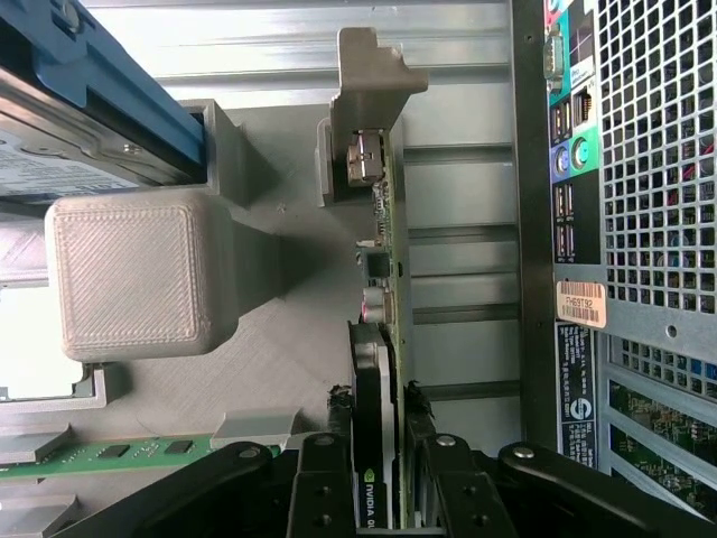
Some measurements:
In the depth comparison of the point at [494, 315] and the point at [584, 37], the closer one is the point at [584, 37].
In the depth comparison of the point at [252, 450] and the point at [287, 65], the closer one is the point at [252, 450].
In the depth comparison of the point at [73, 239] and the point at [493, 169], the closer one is the point at [73, 239].
